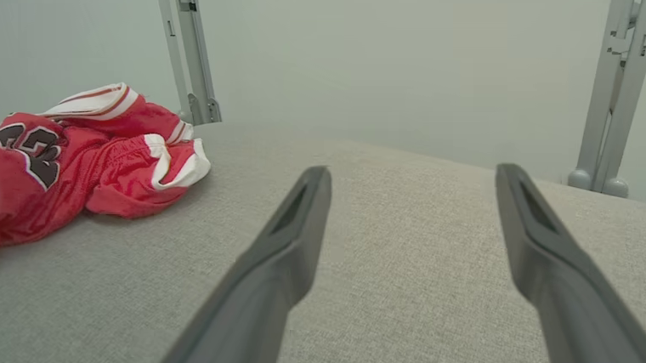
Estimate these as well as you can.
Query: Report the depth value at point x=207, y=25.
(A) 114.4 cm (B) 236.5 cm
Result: A
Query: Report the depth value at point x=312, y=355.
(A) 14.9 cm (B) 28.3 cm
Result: B
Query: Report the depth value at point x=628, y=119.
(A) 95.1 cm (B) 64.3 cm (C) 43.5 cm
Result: B
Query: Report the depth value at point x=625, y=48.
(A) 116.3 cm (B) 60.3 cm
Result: B
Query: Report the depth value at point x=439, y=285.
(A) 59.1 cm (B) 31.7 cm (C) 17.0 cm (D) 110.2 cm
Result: B
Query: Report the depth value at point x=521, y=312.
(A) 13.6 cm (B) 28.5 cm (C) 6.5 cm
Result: B
